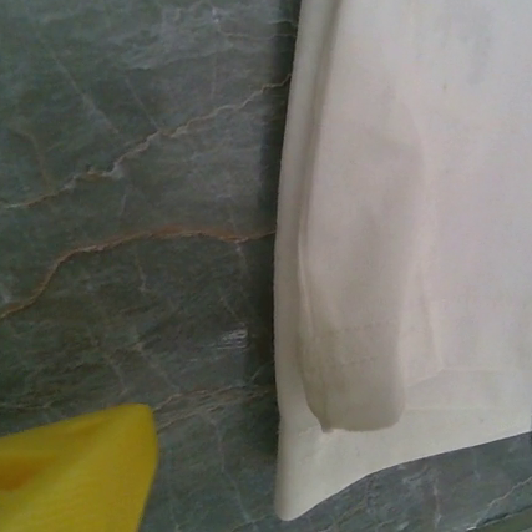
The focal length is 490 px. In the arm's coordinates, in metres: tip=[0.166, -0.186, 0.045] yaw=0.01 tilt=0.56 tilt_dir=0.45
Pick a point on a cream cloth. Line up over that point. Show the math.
Cream cloth: pixel (512, 146)
Going straight down, the gripper lands at: (305, 377)
Gap right in the image ≈ 0.076 m
Gap up in the image ≈ 0.046 m
Image right, in the arm's axes = (cos(yaw), sin(yaw)) = (cos(0.01), sin(0.01)) = (1.000, 0.010)
Image up, in the arm's axes = (-sin(yaw), cos(yaw)) = (-0.010, 1.000)
Move = gap right × image right + gap up × image up = 0.076 × (1.000, 0.010) + 0.046 × (-0.010, 1.000) = (0.076, 0.047) m
Goal = tip + move = (0.166, -0.186) + (0.076, 0.047) = (0.242, -0.139) m
Distance to move = √(0.076² + 0.047²) = 0.089 m
Already lined up (within 0.02 m)? 0.089 ≥ 0.02, so no
